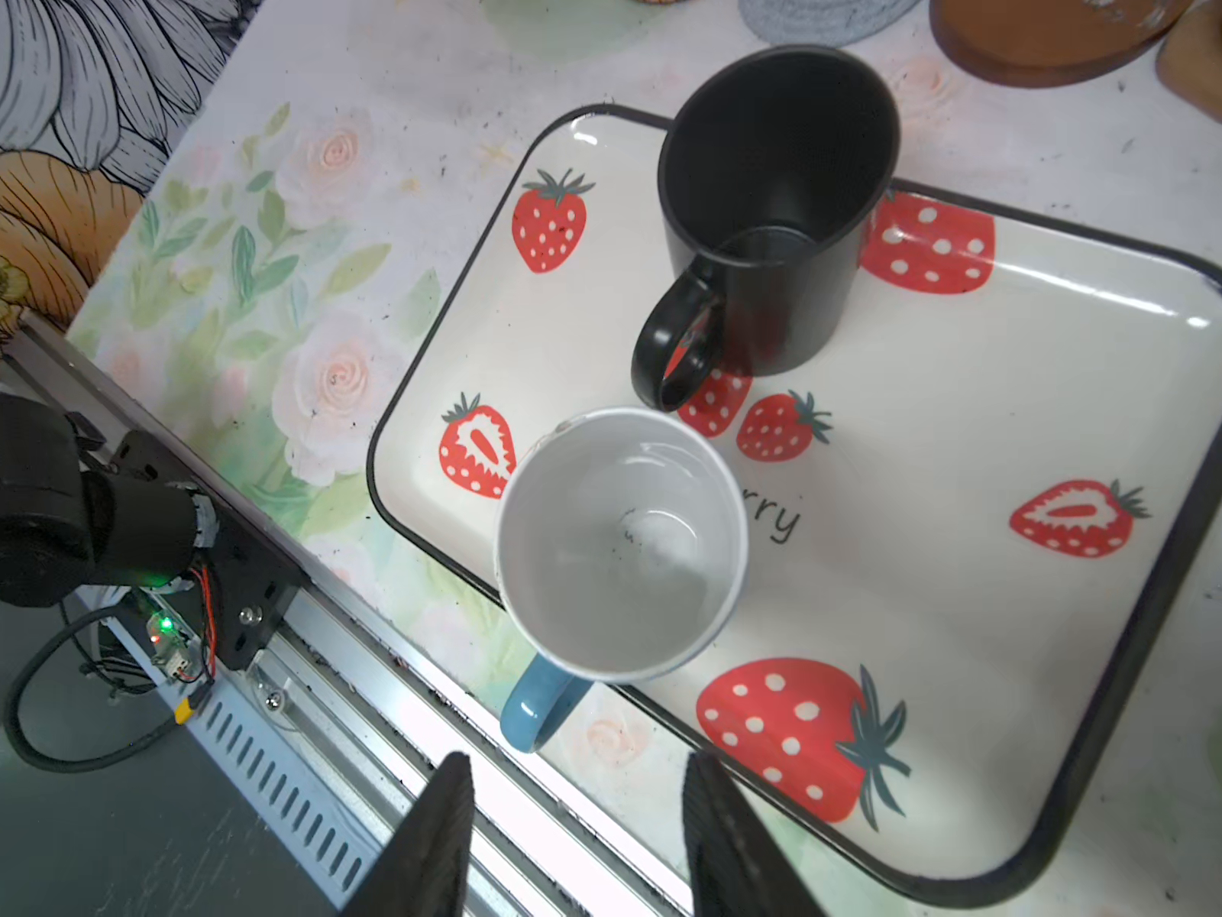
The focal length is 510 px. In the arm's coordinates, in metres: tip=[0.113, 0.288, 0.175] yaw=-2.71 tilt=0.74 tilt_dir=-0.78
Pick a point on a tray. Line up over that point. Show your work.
Tray: at (1008, 675)
Spot straight below the gripper: (676, 669)
Offset right in the picture: about 0.134 m
Offset up in the picture: about 0.002 m
Picture right, in the arm's axes = (cos(yaw), sin(yaw)) = (cos(-2.71), sin(-2.71)) = (-0.908, -0.418)
Picture up, in the arm's axes = (-sin(yaw), cos(yaw)) = (0.418, -0.908)
Move = offset right * picture right + offset up * picture up = 0.134 * (-0.908, -0.418) + 0.002 * (0.418, -0.908) = (-0.121, -0.058) m
Target = tip + move = (0.113, 0.288) + (-0.121, -0.058) = (-0.008, 0.230) m
Distance to move = sqrt((-0.121)^2 + (-0.058)^2) = 0.134 m
Lined up already (within 0.02 m)? 0.134 >= 0.02, so no
